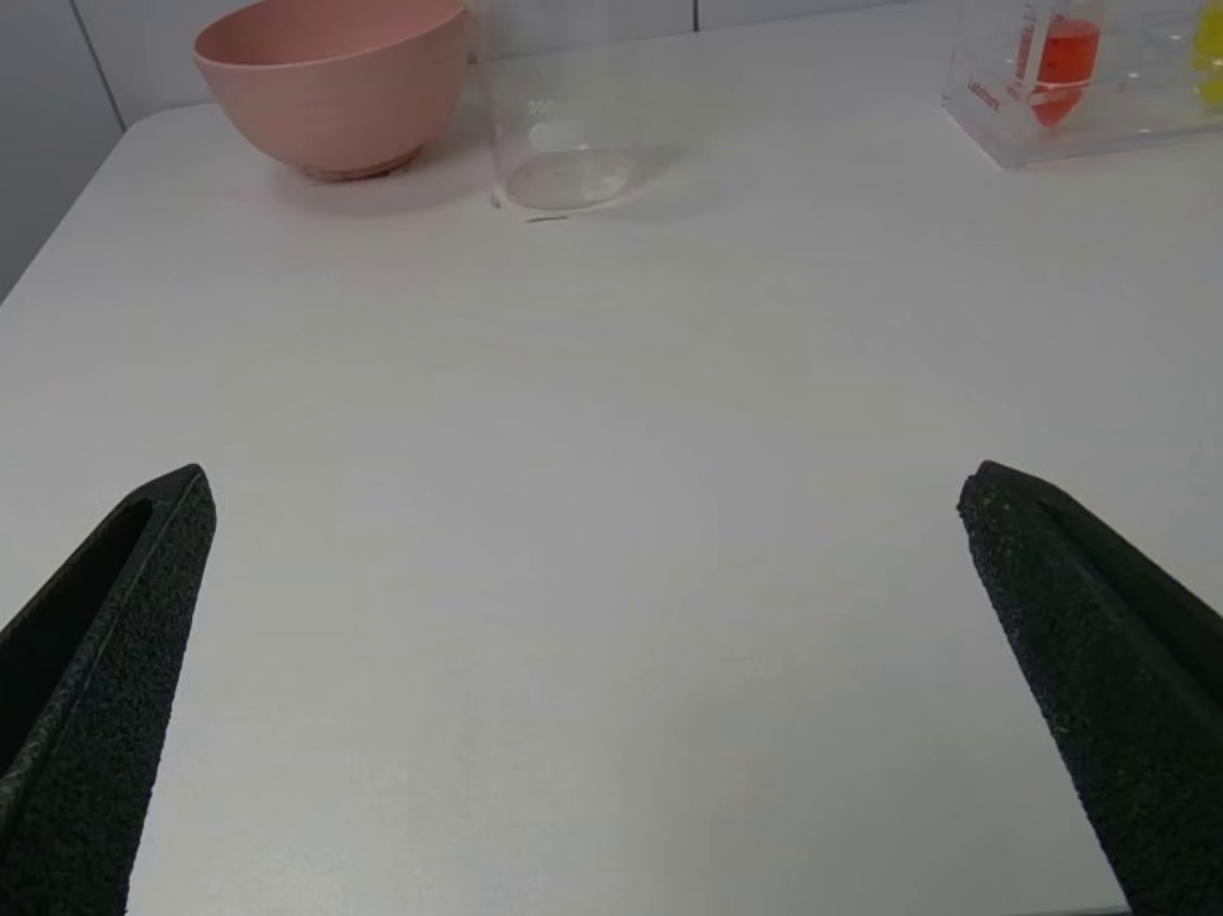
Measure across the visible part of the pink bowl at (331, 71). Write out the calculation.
Actual span ≈ 12.6 cm
Edge pixels: (210, 89), (461, 89)
Span in pixels = 461 − 210 = 251 px
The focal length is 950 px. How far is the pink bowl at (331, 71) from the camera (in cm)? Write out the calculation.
Depth = focal length × actual span / span in pixels = 950 × 12.6 / 251 = 47.7 cm
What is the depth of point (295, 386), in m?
0.383
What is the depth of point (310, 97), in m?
0.459
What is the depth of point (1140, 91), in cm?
42.2
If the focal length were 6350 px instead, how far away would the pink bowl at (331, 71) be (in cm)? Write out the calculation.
Depth = focal length × actual span / span in pixels = 6350 × 12.6 / 251 = 318.8 cm
